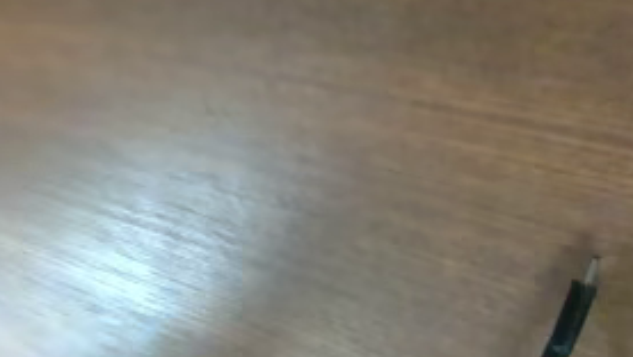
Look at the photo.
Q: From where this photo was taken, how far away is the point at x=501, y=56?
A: About 20.9 cm.
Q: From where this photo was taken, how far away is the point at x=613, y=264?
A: About 20.2 cm.
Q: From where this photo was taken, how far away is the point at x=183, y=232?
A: About 29.3 cm.
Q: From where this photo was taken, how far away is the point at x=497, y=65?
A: About 21.0 cm.
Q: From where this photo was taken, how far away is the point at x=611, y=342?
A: About 20.6 cm.
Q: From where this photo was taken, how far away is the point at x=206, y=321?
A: About 29.4 cm.
